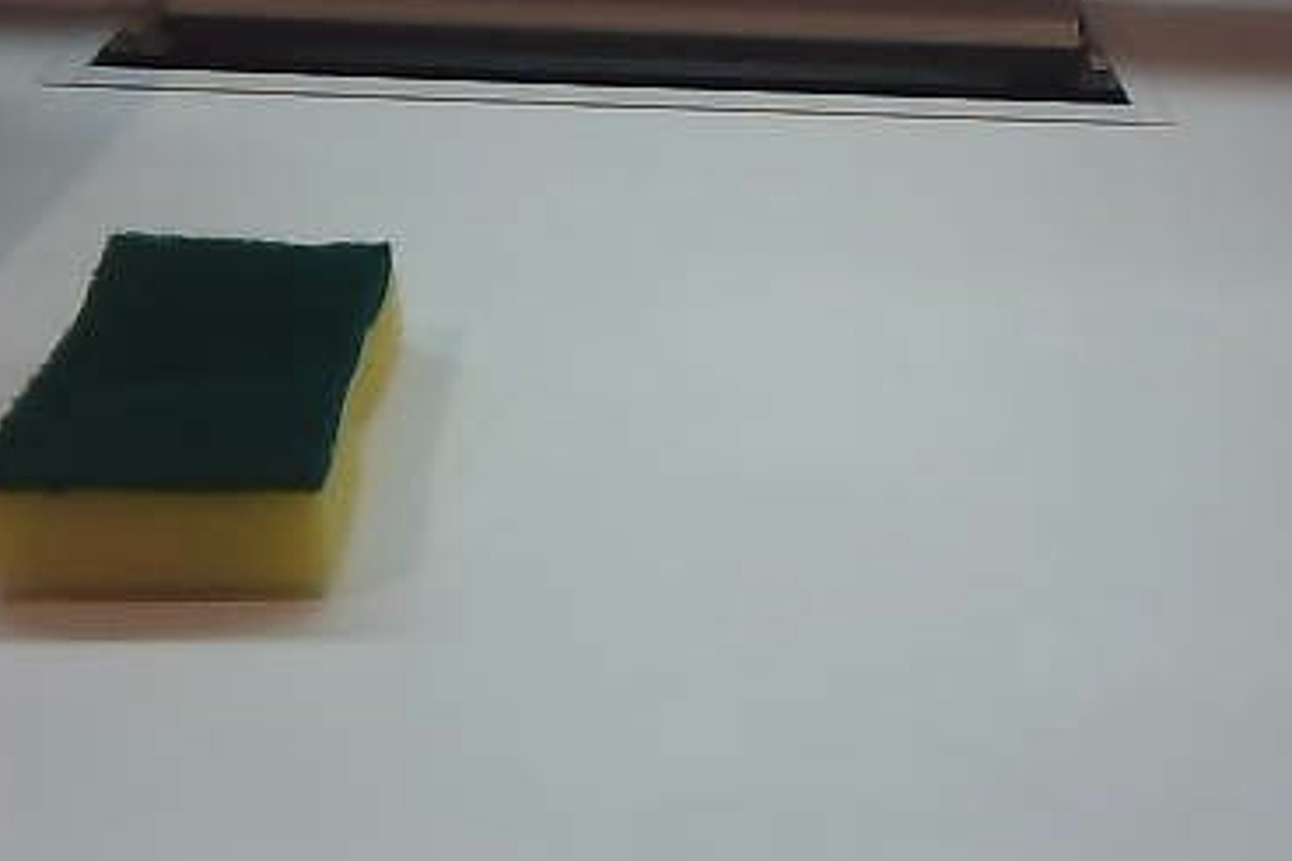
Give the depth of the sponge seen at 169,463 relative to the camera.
~0.322 m
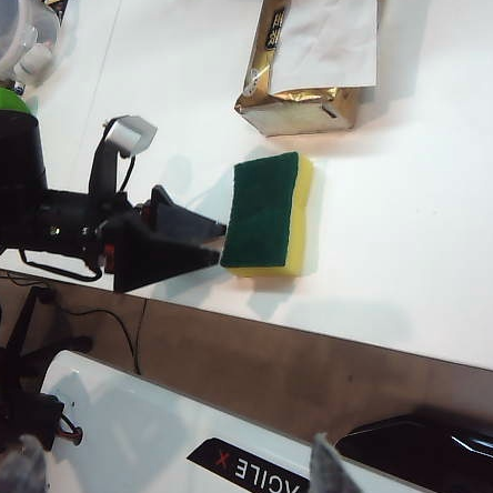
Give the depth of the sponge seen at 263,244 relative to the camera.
~0.426 m
